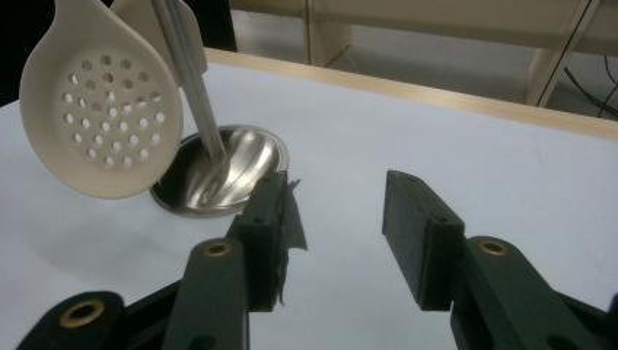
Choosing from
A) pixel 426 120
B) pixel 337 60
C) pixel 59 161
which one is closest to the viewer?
pixel 59 161

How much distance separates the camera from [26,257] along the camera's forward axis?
26.5cm

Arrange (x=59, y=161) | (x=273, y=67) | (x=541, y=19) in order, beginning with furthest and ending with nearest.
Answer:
1. (x=541, y=19)
2. (x=273, y=67)
3. (x=59, y=161)

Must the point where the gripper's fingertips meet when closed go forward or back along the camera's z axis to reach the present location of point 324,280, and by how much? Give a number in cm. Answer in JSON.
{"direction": "forward", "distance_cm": 12.8}

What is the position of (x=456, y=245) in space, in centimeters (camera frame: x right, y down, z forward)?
(3.4, 1.6, 7.1)

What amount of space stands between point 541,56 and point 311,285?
1988mm

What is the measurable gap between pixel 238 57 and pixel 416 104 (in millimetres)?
367

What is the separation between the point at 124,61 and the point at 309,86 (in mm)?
294

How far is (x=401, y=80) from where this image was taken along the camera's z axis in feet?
6.39

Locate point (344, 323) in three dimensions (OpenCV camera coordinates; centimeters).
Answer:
(2.5, 10.2, 21.7)

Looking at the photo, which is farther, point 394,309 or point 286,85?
point 286,85

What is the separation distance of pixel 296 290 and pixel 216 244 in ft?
0.59

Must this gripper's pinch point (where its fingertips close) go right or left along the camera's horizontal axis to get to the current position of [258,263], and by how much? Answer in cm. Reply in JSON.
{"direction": "left", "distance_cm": 2.1}

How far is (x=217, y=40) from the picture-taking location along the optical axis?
1.57 meters

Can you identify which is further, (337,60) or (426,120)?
(337,60)

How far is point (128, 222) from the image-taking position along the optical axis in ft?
0.95

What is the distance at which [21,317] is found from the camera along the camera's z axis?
228mm

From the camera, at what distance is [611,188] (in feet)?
0.98

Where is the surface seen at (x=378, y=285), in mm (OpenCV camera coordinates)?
(52, 82, 236)

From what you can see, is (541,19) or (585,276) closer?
(585,276)

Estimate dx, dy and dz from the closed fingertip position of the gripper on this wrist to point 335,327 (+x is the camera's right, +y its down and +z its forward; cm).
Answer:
(1.0, 9.7, 10.3)

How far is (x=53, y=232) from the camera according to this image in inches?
11.13

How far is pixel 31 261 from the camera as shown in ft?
0.86

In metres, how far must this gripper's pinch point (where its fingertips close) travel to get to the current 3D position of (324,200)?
0.19

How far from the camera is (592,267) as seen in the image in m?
0.24

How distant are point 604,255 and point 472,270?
0.894 ft

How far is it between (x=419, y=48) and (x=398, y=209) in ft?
8.25
